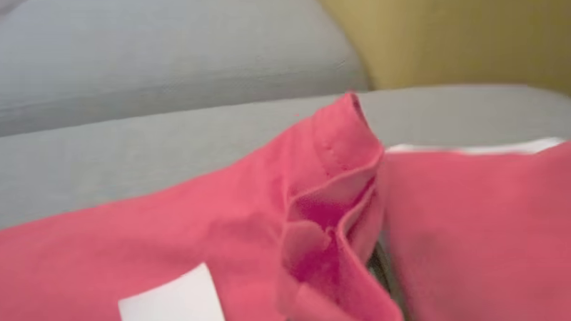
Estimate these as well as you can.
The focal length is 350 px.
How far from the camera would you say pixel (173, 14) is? about 548 mm
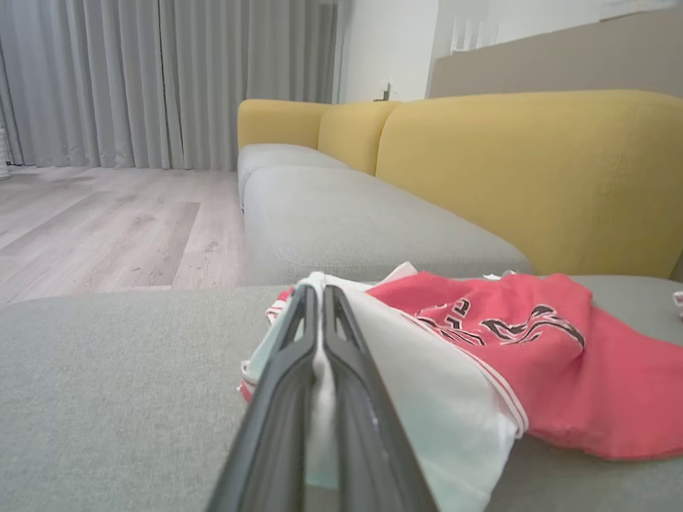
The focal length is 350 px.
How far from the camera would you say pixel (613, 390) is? about 267 mm
